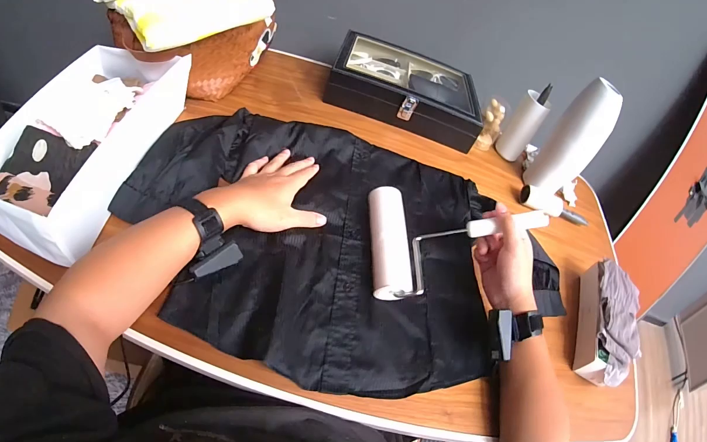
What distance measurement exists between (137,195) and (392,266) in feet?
1.19

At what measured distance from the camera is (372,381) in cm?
40.2

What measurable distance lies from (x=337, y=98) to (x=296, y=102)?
0.276 ft

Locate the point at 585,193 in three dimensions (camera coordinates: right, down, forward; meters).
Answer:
(0.644, -0.070, 0.835)

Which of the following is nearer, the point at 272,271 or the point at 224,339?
the point at 224,339

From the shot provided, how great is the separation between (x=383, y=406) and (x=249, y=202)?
29.9 cm

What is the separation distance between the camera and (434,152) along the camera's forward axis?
69.4 centimetres

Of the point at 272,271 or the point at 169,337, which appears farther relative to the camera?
the point at 272,271

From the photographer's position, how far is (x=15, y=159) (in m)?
0.32

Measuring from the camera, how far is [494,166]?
75.9 cm

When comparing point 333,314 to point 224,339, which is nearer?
point 224,339

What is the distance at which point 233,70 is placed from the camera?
24.17 inches

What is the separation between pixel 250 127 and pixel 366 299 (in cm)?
33.1

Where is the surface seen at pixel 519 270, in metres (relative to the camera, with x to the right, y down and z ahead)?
(0.223, 0.065, 0.442)

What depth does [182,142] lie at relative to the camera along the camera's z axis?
50.0 centimetres

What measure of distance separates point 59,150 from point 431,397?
1.990ft

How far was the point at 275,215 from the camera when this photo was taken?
1.484ft

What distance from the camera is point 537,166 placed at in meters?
0.71

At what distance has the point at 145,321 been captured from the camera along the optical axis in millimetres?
356

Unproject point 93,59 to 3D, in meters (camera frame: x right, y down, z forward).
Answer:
(-0.451, -0.292, 0.467)

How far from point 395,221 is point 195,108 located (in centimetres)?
41.2
